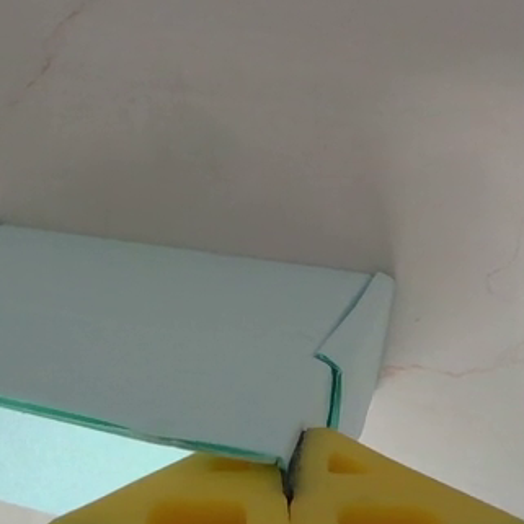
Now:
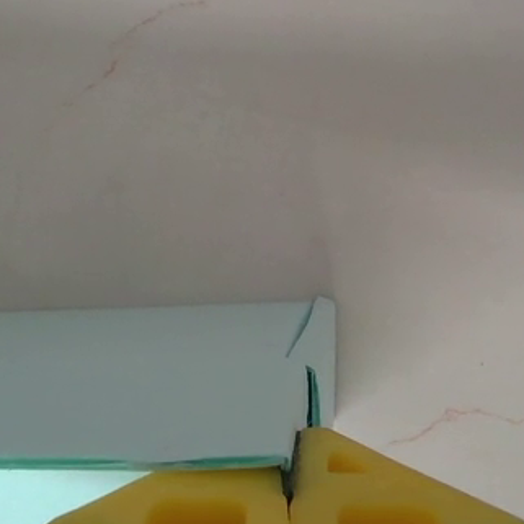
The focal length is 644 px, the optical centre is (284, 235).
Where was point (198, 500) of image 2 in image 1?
on the gripper
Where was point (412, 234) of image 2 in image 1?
[338, 196]
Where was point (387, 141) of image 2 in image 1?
[307, 105]
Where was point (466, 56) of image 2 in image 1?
[378, 9]
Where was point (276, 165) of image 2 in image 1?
[204, 141]
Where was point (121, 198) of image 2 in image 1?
[70, 186]
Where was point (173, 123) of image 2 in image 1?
[108, 109]
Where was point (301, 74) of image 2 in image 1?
[219, 47]
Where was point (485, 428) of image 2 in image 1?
[426, 382]
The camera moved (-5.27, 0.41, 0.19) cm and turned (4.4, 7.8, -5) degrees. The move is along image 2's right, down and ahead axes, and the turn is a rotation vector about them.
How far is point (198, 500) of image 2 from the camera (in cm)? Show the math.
Match in image 1: it moves with the camera, so can't triangulate
Depth: about 7.1 cm
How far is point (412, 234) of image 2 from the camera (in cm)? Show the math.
Match in image 1: (338, 196)
Lens distortion: small
With the camera's turn undone = (338, 196) rotated by (-4.4, -7.8, 5) degrees = (251, 247)
Disparity in x = 251 - 412 = -161 px
Pixels from centre = 251 - 284 = -33 px
Depth = (focal length * move right - pixels from centre * move ahead) / disparity = (644 * (-5.27) - (-33) * 0.19) / (-161) = (-3393.88 - (-6.27)) / (-161) = -3387.61 / (-161) = 21.0 cm
